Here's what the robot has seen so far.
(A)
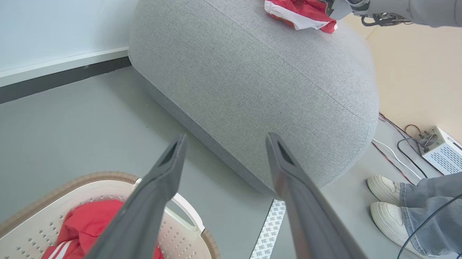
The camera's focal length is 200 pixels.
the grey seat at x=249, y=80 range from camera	0.360 m
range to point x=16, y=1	0.307 m
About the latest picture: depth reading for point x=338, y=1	0.338 m
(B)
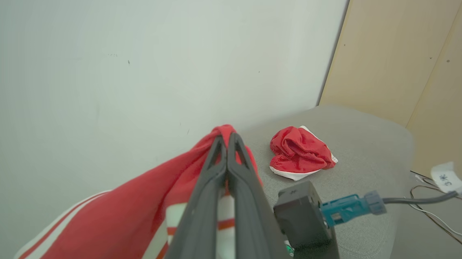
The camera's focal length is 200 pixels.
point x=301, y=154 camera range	0.571 m
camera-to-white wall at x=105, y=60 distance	0.457 m
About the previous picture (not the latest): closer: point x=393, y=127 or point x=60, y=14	point x=60, y=14
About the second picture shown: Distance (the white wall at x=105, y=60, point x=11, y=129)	0.241 m
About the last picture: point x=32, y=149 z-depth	0.401 m
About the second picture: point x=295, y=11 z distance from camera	0.959 m
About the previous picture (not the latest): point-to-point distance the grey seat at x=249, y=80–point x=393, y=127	1.346 m
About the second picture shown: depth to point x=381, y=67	1.178 m
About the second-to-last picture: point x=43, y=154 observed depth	0.352 m
